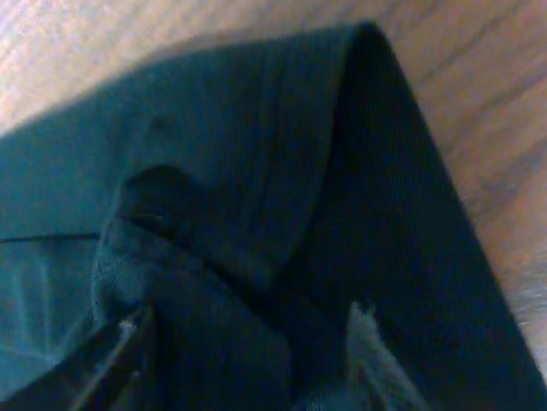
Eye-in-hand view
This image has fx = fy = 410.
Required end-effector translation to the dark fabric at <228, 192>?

left 6 mm, up 24 mm and forward 26 mm

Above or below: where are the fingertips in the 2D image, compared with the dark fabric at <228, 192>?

below

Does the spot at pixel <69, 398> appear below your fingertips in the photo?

yes

